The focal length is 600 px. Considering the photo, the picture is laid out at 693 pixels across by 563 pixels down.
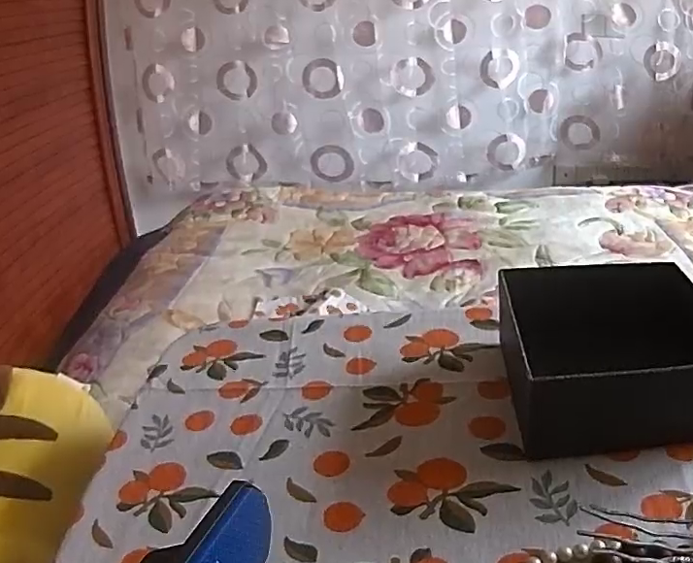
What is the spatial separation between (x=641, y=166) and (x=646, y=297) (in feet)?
6.525

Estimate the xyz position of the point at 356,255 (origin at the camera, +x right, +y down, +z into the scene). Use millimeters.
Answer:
(20, -52, 1235)

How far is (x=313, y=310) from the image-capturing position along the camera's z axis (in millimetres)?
989

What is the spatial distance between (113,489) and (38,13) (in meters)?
1.000

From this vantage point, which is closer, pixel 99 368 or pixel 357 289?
pixel 99 368

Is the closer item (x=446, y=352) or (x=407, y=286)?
(x=446, y=352)

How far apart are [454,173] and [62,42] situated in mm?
1531

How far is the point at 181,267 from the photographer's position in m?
1.148

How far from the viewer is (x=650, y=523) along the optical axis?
0.806ft

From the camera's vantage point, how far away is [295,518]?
29.2 cm

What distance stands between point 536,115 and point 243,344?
1.917 meters

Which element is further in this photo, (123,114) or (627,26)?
(123,114)

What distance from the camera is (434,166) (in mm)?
2203

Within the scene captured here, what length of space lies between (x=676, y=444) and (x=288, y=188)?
132.7 cm

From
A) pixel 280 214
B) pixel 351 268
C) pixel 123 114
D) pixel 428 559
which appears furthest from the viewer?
pixel 123 114

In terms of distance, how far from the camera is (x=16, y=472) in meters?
0.468

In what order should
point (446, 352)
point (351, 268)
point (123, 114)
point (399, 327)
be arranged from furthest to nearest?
point (123, 114), point (351, 268), point (399, 327), point (446, 352)

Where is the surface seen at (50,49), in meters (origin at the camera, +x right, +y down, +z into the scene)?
(-0.613, -0.448, 1.019)

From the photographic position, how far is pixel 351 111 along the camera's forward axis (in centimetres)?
213.6

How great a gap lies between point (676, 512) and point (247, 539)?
0.788 ft

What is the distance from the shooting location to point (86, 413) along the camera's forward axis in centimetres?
56.3

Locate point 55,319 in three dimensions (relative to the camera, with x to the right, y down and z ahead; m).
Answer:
(-0.567, 0.063, 1.051)

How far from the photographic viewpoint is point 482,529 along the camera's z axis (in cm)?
26.6
